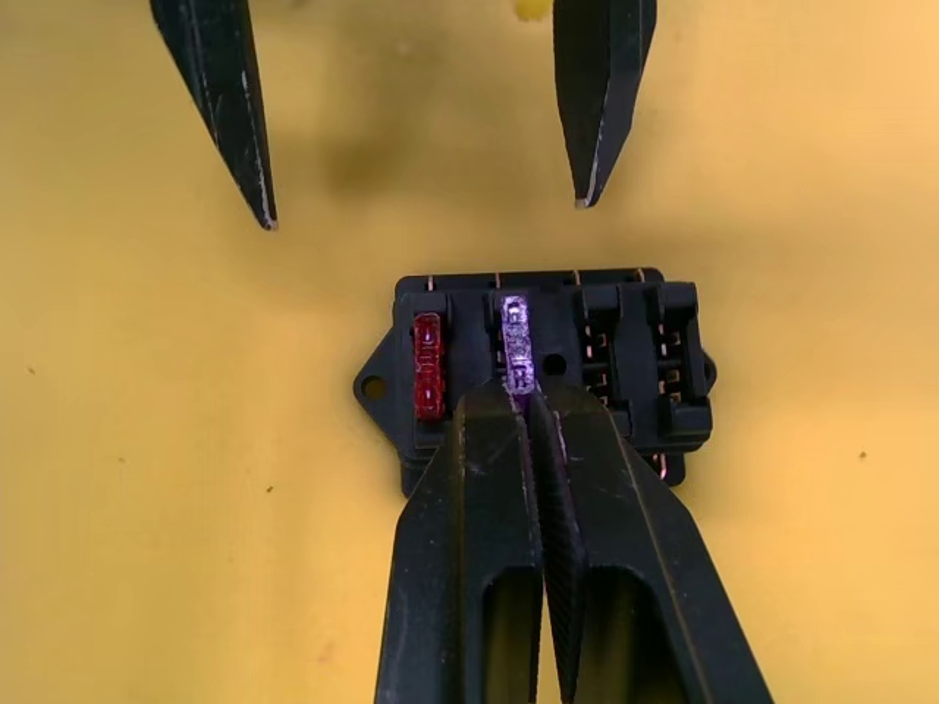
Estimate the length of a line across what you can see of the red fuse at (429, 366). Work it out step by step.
Real span: about 2.2 cm
Opposite edges: (429, 314), (429, 421)
Apparent span = 421 - 314 = 107 px
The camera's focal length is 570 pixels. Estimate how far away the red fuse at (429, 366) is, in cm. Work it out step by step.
Depth = focal length * real span / apparent span = 570 * 2.2 / 107 = 11.7 cm
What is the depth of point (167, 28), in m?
0.103
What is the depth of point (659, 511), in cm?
6.6
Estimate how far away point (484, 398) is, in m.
0.091
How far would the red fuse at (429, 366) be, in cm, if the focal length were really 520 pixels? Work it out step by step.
Depth = focal length * real span / apparent span = 520 * 2.2 / 107 = 10.7 cm
